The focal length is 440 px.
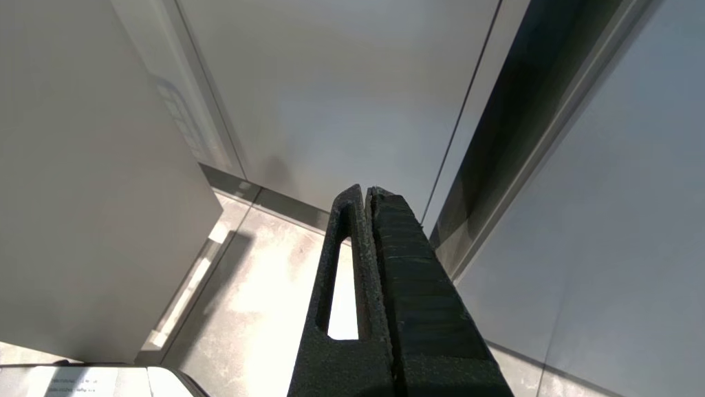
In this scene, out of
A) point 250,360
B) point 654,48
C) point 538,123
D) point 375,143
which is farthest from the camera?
point 250,360

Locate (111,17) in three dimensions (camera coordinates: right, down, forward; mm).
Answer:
(-218, -163, 392)

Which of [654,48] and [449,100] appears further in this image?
[449,100]

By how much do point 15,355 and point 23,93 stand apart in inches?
24.28

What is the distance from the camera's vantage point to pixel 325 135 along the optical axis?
1.877ft

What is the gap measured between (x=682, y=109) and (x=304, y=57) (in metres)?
0.334

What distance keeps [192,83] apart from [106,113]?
187mm

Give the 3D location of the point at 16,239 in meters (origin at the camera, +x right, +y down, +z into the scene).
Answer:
(-0.295, 0.036, 0.368)

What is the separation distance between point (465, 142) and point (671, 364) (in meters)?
0.363

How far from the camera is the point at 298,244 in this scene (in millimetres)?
827

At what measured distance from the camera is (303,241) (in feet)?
2.724

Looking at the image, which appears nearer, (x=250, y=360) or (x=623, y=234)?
(x=623, y=234)

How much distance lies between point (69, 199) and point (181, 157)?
6.96 inches

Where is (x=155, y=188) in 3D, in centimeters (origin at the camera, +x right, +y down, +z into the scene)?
(-24.7, -1.3, 54.0)

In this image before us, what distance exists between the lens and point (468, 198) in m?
0.601

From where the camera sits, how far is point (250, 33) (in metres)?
0.468

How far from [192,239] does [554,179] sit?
535mm

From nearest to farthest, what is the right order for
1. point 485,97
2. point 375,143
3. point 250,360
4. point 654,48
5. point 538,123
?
point 654,48 < point 538,123 < point 485,97 < point 375,143 < point 250,360

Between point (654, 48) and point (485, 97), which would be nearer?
point (654, 48)

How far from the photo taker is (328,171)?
25.52 inches

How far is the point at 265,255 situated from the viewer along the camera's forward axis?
81.3 cm

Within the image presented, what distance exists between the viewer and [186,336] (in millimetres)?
740

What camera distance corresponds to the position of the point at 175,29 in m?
0.509
